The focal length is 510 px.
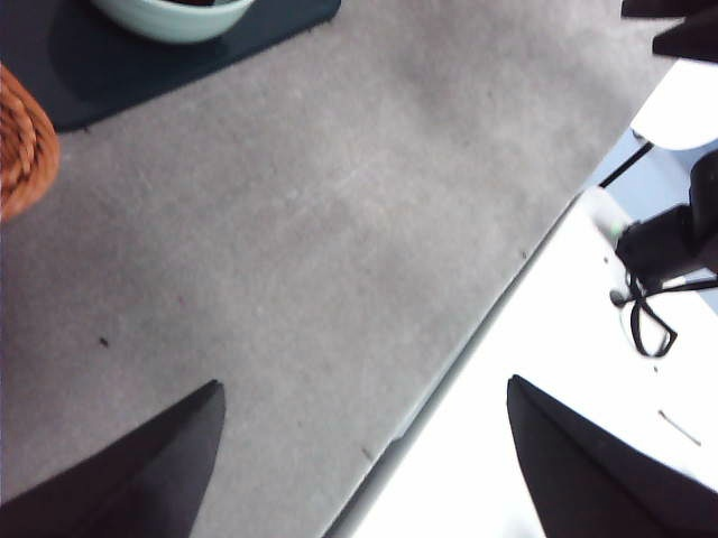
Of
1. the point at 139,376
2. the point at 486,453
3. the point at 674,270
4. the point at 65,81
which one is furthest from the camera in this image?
the point at 674,270

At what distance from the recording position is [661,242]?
17.64 inches

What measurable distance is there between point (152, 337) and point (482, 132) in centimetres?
33.3

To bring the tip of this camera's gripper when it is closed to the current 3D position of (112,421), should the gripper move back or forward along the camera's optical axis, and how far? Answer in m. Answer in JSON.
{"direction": "forward", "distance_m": 0.128}

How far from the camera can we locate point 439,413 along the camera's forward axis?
339mm

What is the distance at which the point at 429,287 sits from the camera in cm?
37.4

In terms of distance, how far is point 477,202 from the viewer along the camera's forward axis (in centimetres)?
42.9

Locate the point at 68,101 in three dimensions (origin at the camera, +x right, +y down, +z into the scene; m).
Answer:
(-0.169, -0.096, 0.290)

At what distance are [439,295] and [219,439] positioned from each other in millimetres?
271

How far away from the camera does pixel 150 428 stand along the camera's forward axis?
96 mm

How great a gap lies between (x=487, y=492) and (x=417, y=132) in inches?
10.92

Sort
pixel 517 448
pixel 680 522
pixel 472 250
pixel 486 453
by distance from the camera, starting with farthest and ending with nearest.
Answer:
pixel 472 250 > pixel 486 453 > pixel 517 448 > pixel 680 522

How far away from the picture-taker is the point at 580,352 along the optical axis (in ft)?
1.386

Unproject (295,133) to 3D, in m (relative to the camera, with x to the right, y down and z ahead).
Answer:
(-0.051, -0.097, 0.363)

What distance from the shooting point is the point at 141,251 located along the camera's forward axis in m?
0.285

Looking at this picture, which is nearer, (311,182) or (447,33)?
(311,182)

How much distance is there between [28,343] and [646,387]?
459 mm

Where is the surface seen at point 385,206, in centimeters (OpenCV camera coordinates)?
(1.3, -4.7, 38.0)

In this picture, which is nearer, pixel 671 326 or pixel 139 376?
pixel 139 376

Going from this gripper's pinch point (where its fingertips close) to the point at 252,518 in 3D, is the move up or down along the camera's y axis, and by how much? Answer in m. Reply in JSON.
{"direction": "down", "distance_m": 0.100}

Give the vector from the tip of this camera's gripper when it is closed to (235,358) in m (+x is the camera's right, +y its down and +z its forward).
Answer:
(-0.076, 0.021, 0.167)

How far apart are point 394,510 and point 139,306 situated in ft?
0.613

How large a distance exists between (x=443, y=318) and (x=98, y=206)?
23.3 cm

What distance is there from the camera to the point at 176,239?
0.975 feet

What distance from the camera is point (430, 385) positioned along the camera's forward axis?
1.128 feet

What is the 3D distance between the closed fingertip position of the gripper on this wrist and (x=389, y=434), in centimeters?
20.9

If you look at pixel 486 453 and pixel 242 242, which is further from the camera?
pixel 486 453
